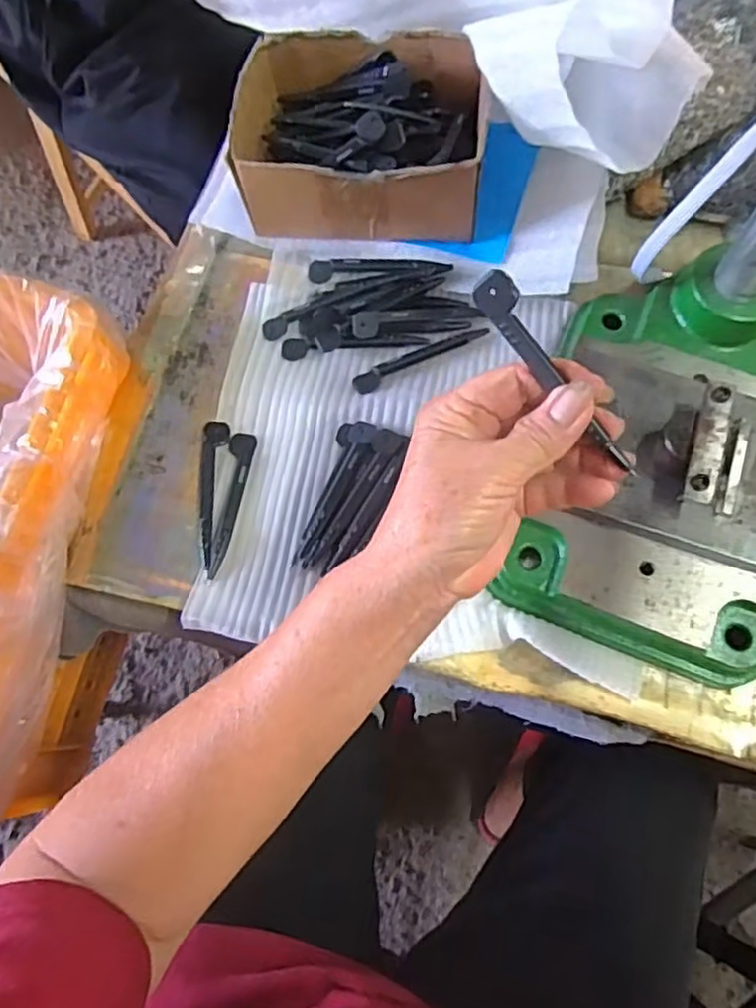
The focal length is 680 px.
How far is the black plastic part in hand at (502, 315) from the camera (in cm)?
28.1
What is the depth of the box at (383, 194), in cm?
48.2
